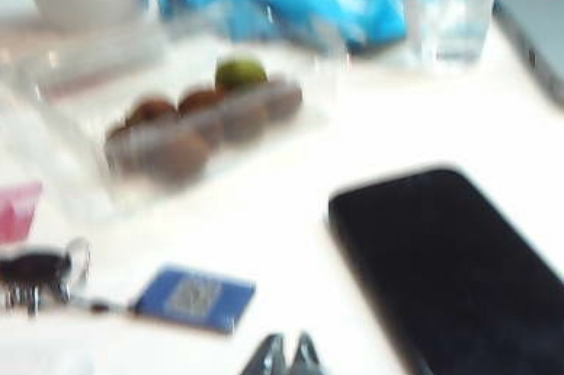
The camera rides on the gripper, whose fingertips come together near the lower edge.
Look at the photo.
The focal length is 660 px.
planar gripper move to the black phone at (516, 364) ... right 7.3 centimeters, down 14.0 centimeters
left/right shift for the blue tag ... left 6.7 centimeters
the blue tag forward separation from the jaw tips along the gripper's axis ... 15.5 centimeters
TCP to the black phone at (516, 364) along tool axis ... 11.3 centimeters
